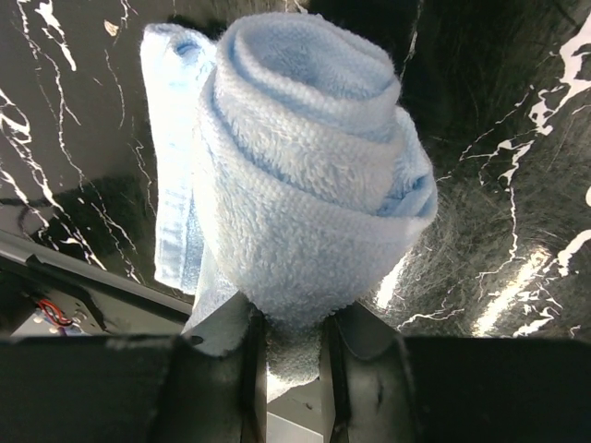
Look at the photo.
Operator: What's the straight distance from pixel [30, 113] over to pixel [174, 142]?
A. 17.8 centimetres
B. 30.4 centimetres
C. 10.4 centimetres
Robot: C.
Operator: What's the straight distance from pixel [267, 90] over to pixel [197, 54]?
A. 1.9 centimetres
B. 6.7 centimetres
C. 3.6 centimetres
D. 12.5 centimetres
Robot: B.
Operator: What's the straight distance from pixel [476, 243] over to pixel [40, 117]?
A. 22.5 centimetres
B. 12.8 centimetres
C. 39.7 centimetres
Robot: A.
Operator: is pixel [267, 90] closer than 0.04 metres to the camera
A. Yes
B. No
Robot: B.
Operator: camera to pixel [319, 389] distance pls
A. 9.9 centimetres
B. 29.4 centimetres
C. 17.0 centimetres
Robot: B.
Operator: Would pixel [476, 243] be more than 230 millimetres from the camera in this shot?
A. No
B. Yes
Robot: A.
